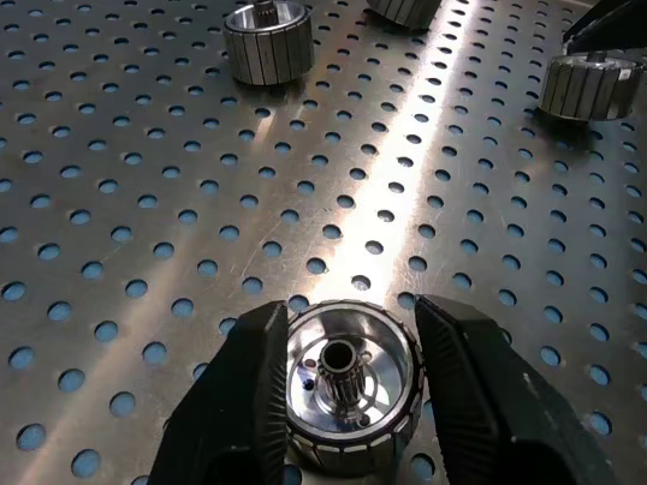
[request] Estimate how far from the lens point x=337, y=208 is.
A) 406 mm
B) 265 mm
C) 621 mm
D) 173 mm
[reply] D) 173 mm
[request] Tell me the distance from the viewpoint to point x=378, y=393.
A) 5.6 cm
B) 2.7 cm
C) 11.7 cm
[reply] C) 11.7 cm
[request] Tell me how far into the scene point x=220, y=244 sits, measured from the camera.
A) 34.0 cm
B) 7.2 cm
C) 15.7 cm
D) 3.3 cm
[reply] C) 15.7 cm
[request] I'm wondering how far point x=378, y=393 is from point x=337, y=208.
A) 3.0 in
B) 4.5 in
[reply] A) 3.0 in
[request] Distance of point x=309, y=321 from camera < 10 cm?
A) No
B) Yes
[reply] A) No
